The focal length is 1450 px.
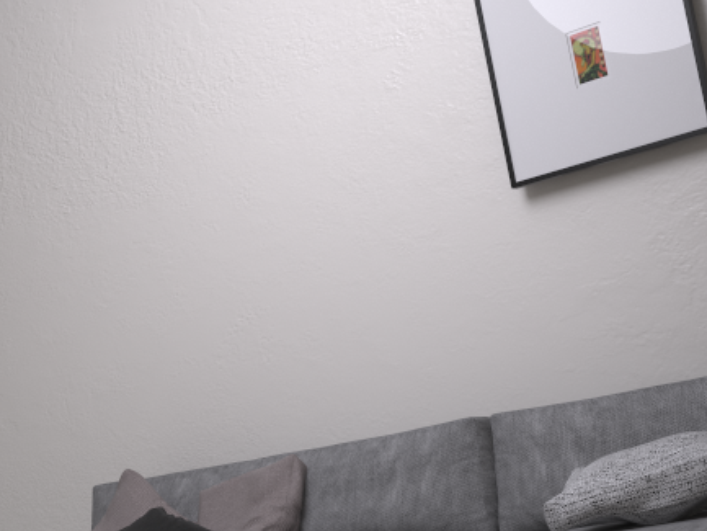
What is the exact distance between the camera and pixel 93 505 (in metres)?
4.59

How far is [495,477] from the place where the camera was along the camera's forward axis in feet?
12.5

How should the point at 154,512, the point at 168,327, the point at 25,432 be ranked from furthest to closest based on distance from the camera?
the point at 25,432, the point at 168,327, the point at 154,512

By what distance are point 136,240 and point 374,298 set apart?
97cm

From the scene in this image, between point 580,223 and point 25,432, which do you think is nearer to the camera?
point 580,223

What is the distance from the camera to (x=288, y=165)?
4.54 m

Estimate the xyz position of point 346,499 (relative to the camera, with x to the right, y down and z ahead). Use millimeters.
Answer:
(-18, 644, 3968)

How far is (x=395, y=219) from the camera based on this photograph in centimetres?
433

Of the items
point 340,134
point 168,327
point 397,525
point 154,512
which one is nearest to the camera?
point 397,525

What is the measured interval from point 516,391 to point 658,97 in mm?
894

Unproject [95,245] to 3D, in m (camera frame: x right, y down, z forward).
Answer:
(-0.90, -0.07, 4.99)

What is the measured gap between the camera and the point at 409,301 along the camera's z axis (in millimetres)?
4308

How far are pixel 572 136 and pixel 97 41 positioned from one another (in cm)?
184

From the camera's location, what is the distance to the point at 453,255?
4.23 m

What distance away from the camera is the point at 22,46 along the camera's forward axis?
5178mm

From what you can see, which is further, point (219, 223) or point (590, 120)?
point (219, 223)

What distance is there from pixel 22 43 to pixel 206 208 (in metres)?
1.04

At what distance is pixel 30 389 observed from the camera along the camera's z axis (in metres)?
5.17

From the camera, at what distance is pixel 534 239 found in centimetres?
409

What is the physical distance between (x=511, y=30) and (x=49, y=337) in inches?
80.9

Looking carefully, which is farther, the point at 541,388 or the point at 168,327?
the point at 168,327

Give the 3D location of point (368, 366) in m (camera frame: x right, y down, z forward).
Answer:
(0.04, 0.31, 4.39)

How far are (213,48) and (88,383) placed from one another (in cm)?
125
